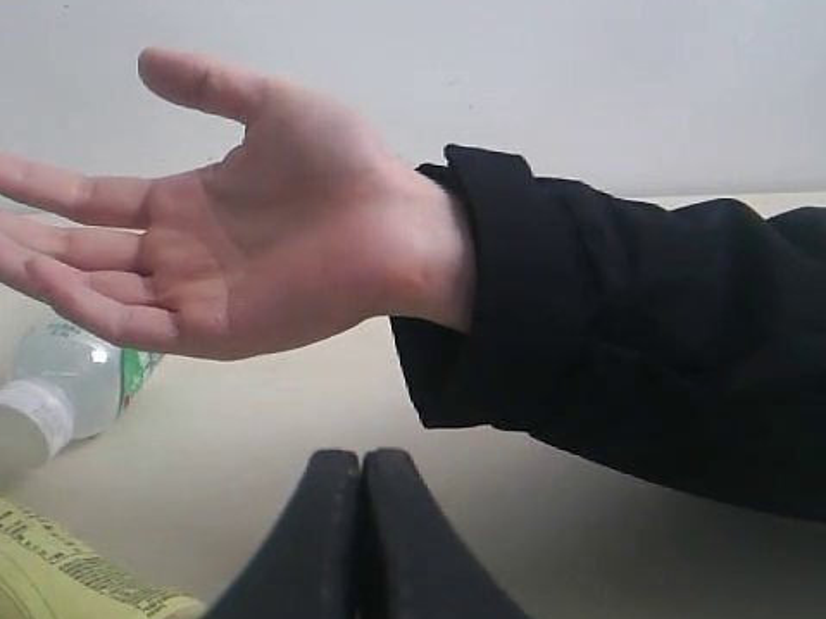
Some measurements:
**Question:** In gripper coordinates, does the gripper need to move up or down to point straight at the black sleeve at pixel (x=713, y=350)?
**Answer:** down

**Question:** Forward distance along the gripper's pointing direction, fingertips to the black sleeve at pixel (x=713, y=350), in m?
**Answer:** 0.135

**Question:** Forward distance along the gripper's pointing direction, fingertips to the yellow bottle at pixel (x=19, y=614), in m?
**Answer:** 0.122

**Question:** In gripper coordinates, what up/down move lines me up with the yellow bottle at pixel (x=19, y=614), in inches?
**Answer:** down 5.1

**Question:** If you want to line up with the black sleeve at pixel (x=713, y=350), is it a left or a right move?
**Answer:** right

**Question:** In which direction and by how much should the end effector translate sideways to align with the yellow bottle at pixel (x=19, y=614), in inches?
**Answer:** left 4.2

